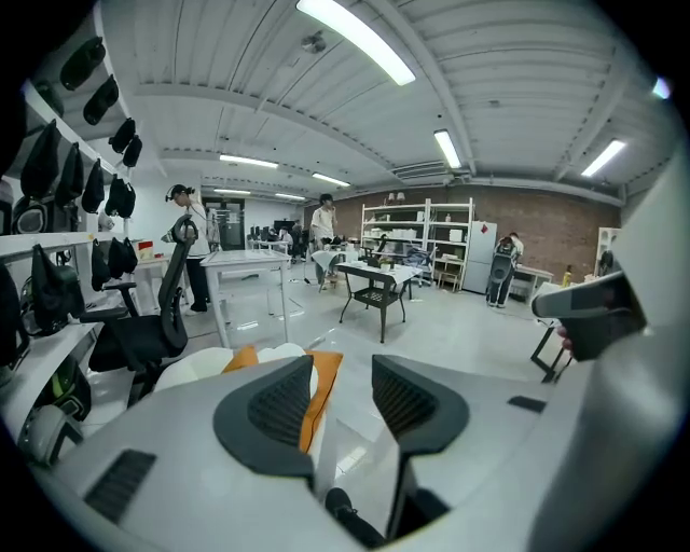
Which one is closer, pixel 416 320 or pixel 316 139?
pixel 416 320

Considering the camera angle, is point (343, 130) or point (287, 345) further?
point (343, 130)

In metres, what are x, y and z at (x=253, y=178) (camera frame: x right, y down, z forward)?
(-2.927, -3.185, 4.498)

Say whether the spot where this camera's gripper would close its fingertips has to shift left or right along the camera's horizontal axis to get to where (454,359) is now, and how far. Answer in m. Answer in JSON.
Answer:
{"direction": "right", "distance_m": 0.966}

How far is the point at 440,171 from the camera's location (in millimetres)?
3116

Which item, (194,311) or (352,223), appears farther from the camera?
(352,223)

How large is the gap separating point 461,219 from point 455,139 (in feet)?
6.139

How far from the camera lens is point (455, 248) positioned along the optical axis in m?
3.386

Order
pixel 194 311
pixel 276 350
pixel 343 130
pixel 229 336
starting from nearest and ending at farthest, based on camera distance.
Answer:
pixel 276 350 < pixel 229 336 < pixel 194 311 < pixel 343 130

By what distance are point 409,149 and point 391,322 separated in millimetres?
3417

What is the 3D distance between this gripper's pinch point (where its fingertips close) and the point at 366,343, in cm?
102.5

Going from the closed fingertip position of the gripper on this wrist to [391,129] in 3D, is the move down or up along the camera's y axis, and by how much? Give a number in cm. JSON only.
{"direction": "up", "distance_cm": 259.9}

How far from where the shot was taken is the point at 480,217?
310.0 centimetres

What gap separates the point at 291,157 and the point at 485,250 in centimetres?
487.5

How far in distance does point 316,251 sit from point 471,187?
4049 mm

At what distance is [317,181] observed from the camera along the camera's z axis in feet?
16.482

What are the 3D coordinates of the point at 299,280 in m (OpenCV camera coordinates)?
(-0.922, 0.115, 3.340)

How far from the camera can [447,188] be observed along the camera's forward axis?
3510 mm

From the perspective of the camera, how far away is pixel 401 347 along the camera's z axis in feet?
4.529

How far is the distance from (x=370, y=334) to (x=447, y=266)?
2.911 meters

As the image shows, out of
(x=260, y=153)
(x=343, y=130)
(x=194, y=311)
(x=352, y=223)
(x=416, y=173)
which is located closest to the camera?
(x=194, y=311)

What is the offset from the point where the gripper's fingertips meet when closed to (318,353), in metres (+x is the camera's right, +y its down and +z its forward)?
(-0.126, 0.320, 0.624)

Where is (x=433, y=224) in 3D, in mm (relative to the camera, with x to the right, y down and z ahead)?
(2191, -1226, 3560)

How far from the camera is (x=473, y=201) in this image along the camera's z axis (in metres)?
3.138

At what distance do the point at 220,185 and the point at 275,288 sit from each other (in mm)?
5596

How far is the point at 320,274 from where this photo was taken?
289.9 cm

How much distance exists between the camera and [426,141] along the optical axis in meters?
2.373
